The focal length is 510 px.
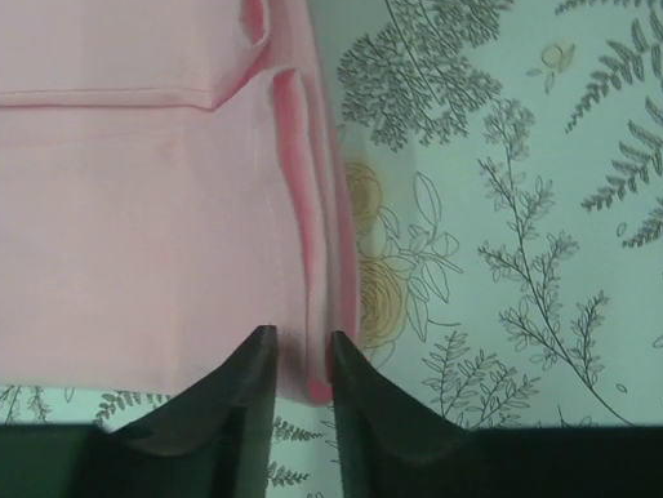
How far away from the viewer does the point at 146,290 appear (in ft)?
0.669

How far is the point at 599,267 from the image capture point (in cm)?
18.9

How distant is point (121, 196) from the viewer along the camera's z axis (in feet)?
0.676

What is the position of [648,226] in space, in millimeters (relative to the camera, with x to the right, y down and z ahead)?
(114, -8, 187)

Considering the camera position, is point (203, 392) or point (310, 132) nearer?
point (203, 392)

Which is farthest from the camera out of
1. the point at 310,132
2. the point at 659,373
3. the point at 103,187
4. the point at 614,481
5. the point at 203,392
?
the point at 103,187

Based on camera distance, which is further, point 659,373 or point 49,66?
point 49,66

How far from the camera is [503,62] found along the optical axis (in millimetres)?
193

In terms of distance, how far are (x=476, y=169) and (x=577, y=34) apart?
0.059 meters

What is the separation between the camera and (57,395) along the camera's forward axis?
0.210m

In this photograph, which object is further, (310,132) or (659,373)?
(659,373)

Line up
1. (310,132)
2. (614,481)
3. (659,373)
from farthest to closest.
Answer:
(659,373) → (310,132) → (614,481)

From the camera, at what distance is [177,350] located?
0.667 ft

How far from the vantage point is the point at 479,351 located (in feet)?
0.632

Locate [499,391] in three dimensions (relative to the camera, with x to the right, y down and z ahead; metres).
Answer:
(0.064, 0.054, 0.191)

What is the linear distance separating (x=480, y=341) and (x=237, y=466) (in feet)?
0.420

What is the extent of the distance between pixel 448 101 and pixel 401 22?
35 mm

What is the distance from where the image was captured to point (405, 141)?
7.74 inches

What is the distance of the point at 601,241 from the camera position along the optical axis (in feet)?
0.620

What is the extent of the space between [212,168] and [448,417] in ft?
0.441

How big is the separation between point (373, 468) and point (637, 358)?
15.9cm

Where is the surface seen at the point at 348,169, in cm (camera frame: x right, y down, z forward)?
(0.7, -3.0, 19.8)
